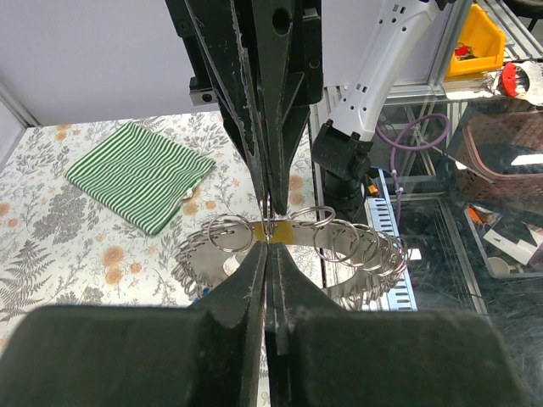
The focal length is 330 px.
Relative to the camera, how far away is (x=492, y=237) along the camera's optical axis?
540 mm

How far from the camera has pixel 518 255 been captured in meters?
0.518

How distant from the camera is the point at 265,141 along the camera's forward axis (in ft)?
0.475

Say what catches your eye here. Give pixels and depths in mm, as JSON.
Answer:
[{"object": "yellow bin", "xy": [479, 38], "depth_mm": 799}]

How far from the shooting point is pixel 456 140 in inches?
26.48

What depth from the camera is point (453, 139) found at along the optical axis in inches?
26.58

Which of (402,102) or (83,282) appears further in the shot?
(402,102)

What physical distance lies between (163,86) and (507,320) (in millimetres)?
824

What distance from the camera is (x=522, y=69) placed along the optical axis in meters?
0.759

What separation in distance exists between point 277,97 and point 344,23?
659 millimetres

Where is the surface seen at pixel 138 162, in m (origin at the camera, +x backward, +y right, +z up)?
(-0.704, -0.289, 0.097)

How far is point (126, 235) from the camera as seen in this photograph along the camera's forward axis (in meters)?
0.610

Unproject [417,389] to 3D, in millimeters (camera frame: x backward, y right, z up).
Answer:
(-29, 13, -16)

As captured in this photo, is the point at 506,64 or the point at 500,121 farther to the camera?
the point at 506,64

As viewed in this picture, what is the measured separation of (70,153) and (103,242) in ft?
0.949

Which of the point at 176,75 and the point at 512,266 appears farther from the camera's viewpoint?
the point at 176,75

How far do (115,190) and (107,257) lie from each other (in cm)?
14.8

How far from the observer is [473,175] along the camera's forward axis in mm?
617
